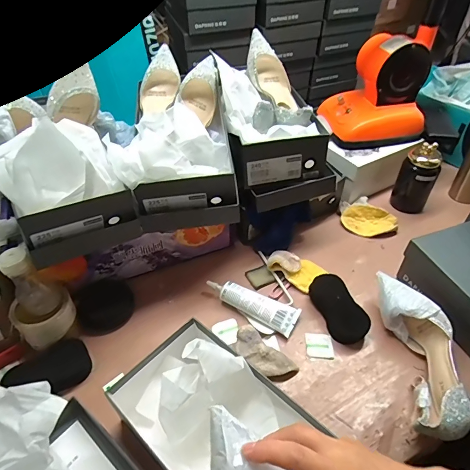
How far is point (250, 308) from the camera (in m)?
0.643
